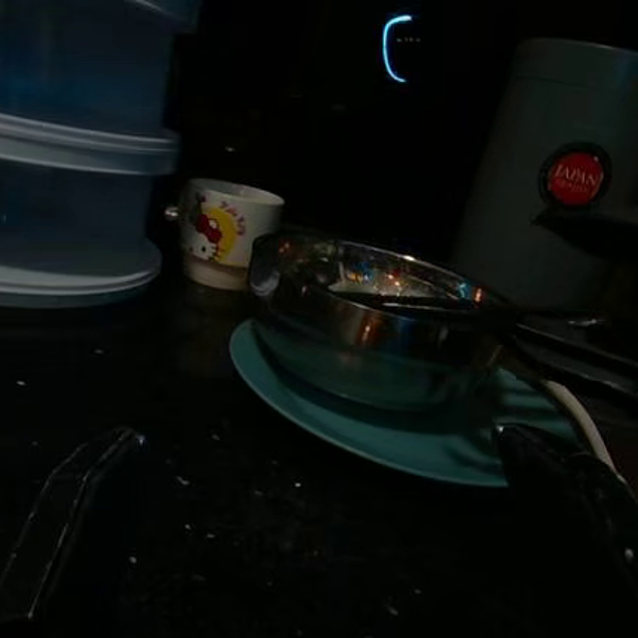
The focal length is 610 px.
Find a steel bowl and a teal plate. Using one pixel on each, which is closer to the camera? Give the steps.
Steel bowl: at (362, 353), depth ≈ 31.9 cm
Teal plate: at (445, 445), depth ≈ 35.1 cm
Compare the depths: 31.9 < 35.1
Answer: steel bowl
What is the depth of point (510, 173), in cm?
46.0
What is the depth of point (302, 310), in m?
0.325
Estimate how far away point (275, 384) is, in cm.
36.3
